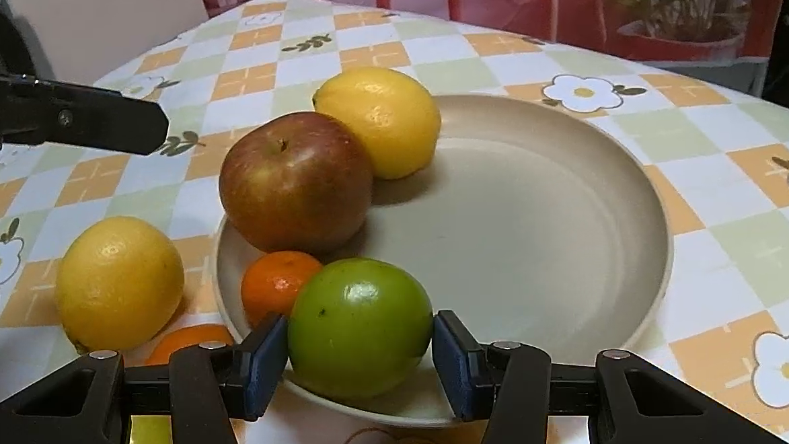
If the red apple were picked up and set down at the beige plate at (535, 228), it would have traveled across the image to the right.
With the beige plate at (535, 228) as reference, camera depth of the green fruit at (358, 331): closer.
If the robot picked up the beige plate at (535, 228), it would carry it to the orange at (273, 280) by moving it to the left in the frame.
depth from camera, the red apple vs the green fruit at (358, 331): farther
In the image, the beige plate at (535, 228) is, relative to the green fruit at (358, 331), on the right.
